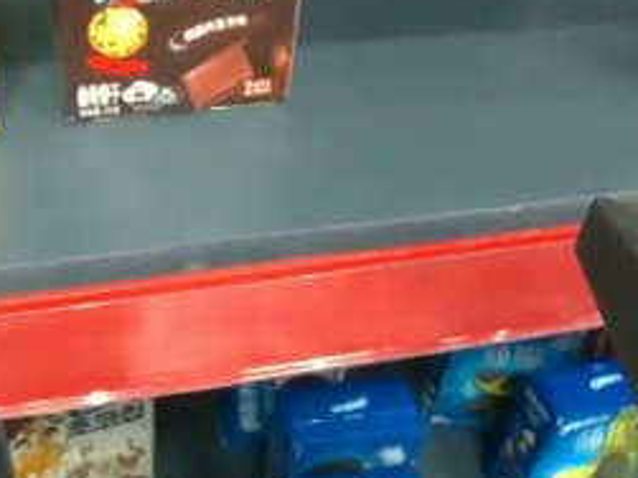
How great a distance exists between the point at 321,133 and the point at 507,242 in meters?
0.084

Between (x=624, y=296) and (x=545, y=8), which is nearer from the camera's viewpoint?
(x=624, y=296)

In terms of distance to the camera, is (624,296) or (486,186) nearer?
(624,296)

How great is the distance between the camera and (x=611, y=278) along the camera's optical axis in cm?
12.4

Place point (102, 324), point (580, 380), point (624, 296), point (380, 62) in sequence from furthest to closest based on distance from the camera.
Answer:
point (580, 380)
point (380, 62)
point (102, 324)
point (624, 296)

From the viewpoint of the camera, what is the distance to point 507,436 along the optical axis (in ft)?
2.329

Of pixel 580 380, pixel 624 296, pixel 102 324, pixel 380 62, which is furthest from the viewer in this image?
pixel 580 380

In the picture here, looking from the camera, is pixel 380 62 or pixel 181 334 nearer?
pixel 181 334

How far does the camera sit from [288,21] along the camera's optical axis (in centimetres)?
33.1

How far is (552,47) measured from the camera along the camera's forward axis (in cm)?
42.2

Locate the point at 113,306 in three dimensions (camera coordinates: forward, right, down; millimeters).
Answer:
(267, -68, 22)

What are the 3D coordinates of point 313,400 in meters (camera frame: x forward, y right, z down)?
(0.579, -0.006, 0.111)

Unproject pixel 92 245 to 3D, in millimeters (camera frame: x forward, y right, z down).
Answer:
(275, -77, 2)

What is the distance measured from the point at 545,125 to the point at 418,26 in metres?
0.088

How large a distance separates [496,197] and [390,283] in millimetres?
59

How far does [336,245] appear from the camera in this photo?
0.996 feet

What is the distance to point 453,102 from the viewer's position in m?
0.375

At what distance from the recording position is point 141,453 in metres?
0.551

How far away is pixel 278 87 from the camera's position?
35.0 cm

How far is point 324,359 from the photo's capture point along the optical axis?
299 millimetres

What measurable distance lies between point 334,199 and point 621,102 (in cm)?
15.5

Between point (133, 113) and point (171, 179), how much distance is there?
1.58 inches

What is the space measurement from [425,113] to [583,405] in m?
0.371
